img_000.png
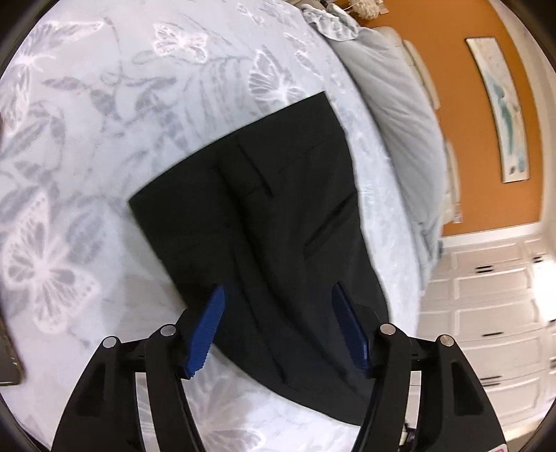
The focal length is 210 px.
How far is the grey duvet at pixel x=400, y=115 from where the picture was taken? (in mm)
629mm.
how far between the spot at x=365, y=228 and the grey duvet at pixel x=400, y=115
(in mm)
563mm.
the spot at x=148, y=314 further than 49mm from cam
Yes.
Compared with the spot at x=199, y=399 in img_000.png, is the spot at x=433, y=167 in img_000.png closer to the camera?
No.
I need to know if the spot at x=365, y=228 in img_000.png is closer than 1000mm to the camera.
Yes.
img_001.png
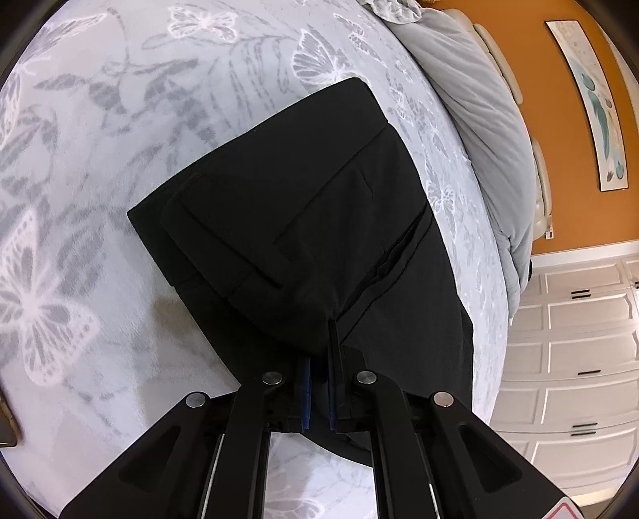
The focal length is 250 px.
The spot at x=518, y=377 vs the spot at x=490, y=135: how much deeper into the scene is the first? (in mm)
709mm.
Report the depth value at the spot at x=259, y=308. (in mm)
112mm.
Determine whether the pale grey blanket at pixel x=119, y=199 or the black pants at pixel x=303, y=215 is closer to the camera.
The pale grey blanket.
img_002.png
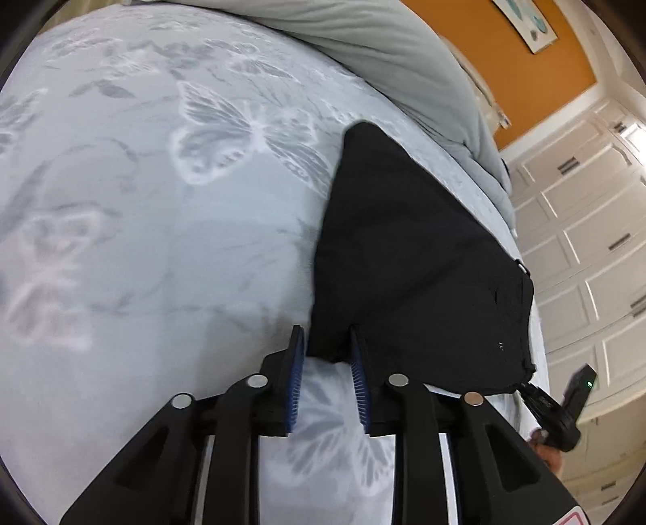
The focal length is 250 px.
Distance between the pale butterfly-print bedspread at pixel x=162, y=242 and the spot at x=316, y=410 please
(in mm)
110mm.
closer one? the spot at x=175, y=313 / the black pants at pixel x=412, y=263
The spot at x=175, y=313.
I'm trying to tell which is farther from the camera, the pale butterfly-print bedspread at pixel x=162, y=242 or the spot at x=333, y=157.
The spot at x=333, y=157.
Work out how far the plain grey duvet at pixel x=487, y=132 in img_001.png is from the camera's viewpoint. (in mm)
577mm.
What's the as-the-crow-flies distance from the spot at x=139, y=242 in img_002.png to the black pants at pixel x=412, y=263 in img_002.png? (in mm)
177mm.
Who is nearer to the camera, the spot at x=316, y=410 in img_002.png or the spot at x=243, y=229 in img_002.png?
The spot at x=316, y=410 in img_002.png.
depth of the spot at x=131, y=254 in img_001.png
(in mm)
88mm.
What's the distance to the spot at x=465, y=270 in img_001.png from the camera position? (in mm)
423mm.
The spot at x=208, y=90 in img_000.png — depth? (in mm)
156mm.
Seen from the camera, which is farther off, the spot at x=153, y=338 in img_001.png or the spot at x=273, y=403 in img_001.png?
The spot at x=153, y=338 in img_001.png.
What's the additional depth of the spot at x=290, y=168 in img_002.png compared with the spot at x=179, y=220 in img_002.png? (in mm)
67mm.
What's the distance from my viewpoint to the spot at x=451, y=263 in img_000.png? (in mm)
1855mm.
